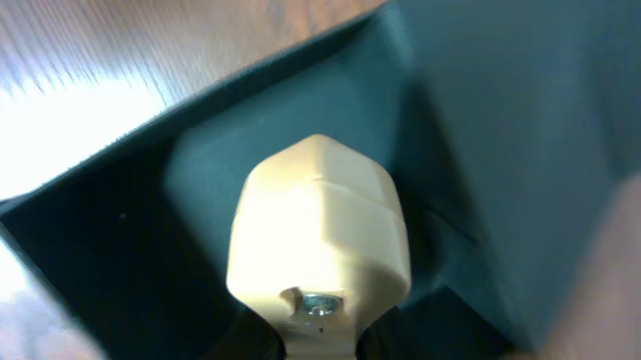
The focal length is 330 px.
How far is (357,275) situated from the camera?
0.198 feet

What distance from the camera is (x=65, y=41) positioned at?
186mm

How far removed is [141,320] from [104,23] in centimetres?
17.3

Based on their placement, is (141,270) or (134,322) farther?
(141,270)

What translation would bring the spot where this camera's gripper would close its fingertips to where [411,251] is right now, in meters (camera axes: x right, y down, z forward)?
(0.070, 0.019, 0.146)

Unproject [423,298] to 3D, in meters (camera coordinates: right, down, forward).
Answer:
(0.081, 0.093, 0.250)

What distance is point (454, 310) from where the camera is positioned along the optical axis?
22.6 centimetres

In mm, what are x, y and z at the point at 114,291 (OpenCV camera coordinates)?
(-111, 62, 176)

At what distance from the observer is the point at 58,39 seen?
0.186m

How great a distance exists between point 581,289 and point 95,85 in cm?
40.4

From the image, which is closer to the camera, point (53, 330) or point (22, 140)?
point (22, 140)

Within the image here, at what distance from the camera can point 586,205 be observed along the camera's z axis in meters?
0.262

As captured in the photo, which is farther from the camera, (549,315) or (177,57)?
(549,315)

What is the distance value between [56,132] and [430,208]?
236 mm

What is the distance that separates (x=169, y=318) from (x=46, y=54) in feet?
0.575

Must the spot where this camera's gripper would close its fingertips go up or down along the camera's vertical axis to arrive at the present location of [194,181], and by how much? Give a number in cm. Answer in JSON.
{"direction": "up", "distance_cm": 3.3}

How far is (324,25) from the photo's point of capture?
20.7 centimetres

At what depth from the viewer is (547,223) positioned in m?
0.246

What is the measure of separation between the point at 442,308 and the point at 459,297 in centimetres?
1.5

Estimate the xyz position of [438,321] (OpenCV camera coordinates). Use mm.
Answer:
(84, 100, 226)

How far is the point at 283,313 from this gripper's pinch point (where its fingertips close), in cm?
3.2

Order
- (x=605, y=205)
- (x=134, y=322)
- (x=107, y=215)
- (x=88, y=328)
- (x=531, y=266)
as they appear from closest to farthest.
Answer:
(x=88, y=328), (x=134, y=322), (x=107, y=215), (x=531, y=266), (x=605, y=205)

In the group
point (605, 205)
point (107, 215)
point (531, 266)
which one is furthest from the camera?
point (605, 205)

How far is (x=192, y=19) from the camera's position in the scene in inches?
7.67

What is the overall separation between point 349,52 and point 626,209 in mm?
273

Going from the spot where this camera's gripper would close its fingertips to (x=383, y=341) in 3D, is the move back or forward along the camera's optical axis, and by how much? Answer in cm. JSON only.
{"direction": "back", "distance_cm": 3.5}

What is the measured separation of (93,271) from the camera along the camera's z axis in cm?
16.8
